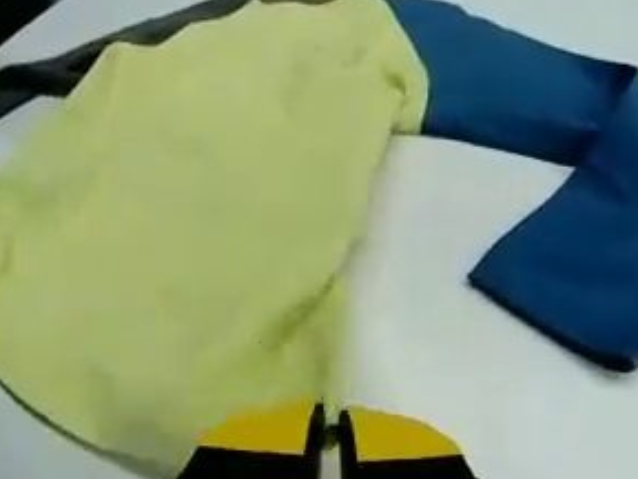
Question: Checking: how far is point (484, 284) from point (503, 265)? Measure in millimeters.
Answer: 14

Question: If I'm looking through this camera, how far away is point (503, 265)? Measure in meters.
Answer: 0.199

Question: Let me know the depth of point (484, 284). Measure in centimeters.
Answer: 19.6

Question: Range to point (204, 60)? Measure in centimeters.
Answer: 35.5

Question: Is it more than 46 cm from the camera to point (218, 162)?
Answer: No.

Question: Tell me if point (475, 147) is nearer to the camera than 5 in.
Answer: No.

